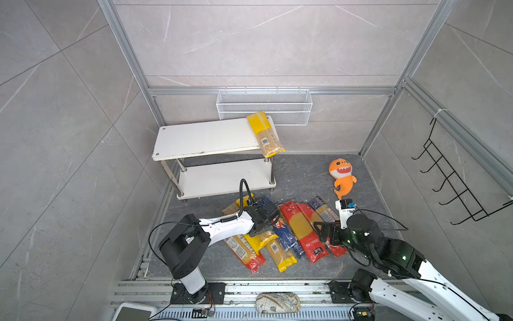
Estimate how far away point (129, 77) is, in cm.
83.6
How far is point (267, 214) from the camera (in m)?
0.69
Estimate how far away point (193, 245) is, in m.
0.45
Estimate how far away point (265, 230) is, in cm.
79.1
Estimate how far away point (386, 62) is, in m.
0.86
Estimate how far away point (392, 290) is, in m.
0.60
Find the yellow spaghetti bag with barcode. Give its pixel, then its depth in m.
(269, 145), 0.730 m
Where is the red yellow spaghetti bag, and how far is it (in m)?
(313, 246), 0.807 m
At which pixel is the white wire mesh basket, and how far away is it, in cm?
(294, 111), 89.9 cm
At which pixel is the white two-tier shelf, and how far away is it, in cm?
(212, 159), 121.0 cm
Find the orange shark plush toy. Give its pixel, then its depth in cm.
(340, 169), 104.6 cm
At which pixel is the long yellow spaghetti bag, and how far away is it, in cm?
(283, 258), 80.8 cm
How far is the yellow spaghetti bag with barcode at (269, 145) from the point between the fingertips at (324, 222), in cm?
34.9
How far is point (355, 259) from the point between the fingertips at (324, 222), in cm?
14.9
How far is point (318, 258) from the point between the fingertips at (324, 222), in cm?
17.9
